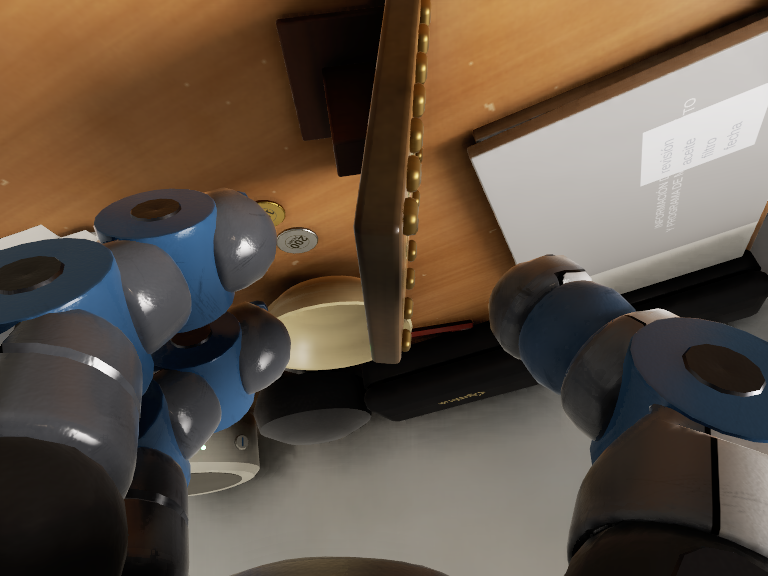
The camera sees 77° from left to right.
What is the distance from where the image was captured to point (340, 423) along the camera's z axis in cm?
41.5

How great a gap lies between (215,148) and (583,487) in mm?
180

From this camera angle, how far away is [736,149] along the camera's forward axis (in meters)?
0.23

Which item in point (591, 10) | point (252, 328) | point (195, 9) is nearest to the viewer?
point (252, 328)

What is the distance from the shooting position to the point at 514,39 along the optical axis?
0.571ft

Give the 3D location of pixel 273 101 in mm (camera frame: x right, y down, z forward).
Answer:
(-41, -69, 180)

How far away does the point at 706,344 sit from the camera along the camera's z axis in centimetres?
7.8

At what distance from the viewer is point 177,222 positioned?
86 millimetres

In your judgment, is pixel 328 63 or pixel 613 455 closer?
pixel 613 455

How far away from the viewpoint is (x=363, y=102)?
0.520 feet

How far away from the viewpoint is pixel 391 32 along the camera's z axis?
12.6cm

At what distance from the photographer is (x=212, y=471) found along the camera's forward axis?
425 mm

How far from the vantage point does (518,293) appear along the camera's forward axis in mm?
99

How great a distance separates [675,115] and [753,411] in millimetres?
175

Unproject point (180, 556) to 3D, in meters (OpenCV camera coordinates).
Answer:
(-0.032, 0.042, 0.076)

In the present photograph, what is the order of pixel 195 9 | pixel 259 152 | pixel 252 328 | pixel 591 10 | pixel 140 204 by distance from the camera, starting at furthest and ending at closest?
pixel 259 152, pixel 591 10, pixel 195 9, pixel 252 328, pixel 140 204

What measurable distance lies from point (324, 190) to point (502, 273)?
152 mm

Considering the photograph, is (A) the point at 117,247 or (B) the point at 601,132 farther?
(B) the point at 601,132

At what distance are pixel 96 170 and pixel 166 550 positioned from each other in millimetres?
171

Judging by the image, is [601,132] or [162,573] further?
[601,132]

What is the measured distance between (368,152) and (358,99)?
62 millimetres

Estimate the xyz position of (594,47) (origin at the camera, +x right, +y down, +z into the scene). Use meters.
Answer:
(0.079, -0.091, 0.182)

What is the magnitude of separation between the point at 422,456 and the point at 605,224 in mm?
285
